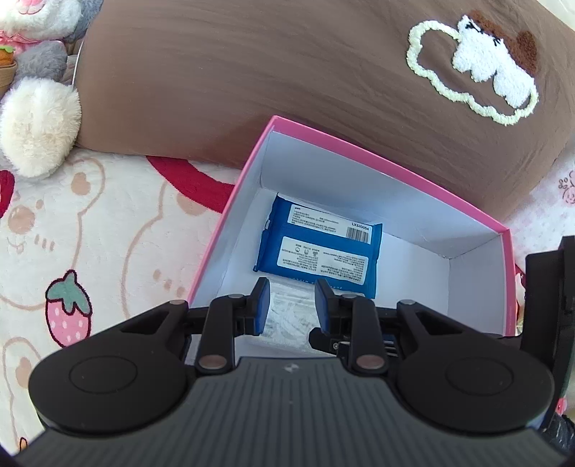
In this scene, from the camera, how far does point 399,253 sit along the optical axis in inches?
12.04

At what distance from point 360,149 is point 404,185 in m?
0.057

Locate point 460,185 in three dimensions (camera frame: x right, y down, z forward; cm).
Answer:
(18.7, -3.9, 25.0)

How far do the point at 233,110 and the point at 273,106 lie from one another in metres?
0.037

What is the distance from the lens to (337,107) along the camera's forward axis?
0.714 feet

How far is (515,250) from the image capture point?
0.342m

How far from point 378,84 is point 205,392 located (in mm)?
239

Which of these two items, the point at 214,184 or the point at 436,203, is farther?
the point at 214,184

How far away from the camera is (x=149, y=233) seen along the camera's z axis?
9.67 inches

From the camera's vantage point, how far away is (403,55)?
18.5cm

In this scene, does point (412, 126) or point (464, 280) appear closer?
point (412, 126)

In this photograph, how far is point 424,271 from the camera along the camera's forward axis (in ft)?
0.999

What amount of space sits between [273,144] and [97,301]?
0.744 feet

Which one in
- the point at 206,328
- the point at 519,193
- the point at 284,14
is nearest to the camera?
the point at 206,328

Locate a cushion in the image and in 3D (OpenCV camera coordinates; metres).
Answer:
[287,72], at (-0.002, -0.126, 0.203)

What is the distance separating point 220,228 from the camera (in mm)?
160

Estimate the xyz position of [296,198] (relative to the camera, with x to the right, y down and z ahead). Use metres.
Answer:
(0.007, -0.025, 0.296)

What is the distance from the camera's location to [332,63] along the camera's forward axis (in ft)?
0.644
